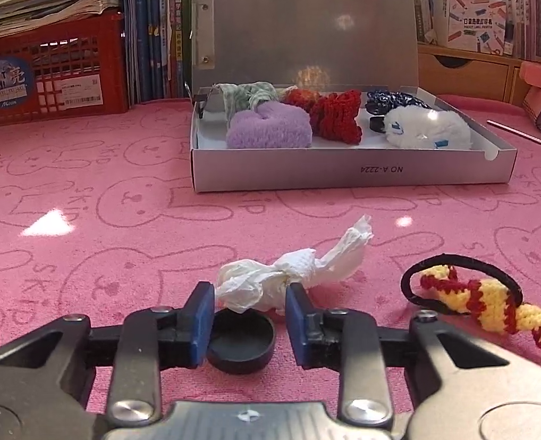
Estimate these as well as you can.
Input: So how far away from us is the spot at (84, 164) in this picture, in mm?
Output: 353 mm
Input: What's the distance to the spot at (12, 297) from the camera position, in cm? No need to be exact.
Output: 19 cm
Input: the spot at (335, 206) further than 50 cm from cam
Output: No
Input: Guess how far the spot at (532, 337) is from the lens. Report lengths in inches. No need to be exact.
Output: 7 in
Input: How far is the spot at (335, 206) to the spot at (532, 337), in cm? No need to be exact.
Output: 17 cm
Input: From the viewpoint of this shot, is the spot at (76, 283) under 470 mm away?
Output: Yes
